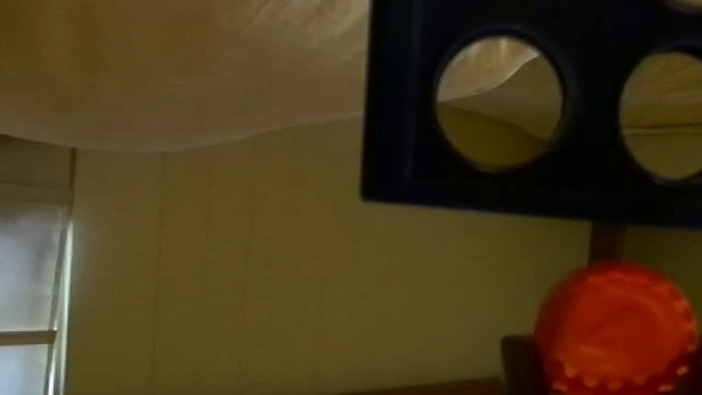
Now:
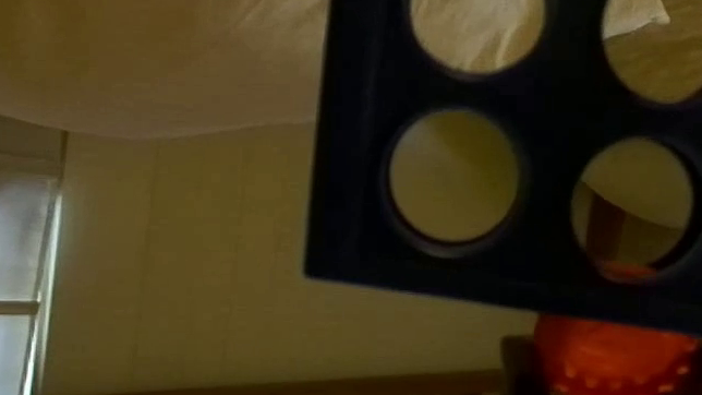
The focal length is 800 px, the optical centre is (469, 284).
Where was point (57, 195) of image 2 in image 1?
[68, 223]
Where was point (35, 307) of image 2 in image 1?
[52, 335]
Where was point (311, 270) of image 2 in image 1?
[367, 192]
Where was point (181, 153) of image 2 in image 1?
[188, 175]
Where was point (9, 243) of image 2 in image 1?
[23, 273]
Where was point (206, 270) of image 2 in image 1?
[219, 289]
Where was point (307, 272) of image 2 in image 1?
[363, 195]
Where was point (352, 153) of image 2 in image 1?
[404, 76]
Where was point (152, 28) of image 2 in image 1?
[166, 32]
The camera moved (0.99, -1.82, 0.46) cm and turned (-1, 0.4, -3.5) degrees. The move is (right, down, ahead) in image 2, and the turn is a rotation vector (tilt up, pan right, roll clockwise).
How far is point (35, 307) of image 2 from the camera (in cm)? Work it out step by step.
Match in image 1: (52, 335)
Lens distortion: small
Without the rotation = (52, 335) rotated by (1, -0.4, 3.5) degrees = (43, 295)
Disparity in y = 295 - 307 = -12 px
Pixels from centre = 295 - 284 = 11 px
Depth = (focal length × move down - pixels from centre × move ahead) / disparity = (800 × (-1.82) - 11 × 0.46) / (-12) = (-1456 - 5.06) / (-12) = -1461.06 / (-12) = 121.8 cm
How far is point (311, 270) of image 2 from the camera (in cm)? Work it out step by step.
Match in image 1: (367, 192)
Lens distortion: small
Without the rotation = (367, 192) rotated by (1, -0.4, 3.5) degrees = (367, 171)
Disparity in y = 171 - 270 = -99 px
Pixels from centre = 171 - 284 = -113 px
Depth = (focal length × move down - pixels from centre × move ahead) / disparity = (800 × (-1.82) - (-113) × 0.46) / (-99) = (-1456 - (-51.98)) / (-99) = -1404.02 / (-99) = 14.2 cm
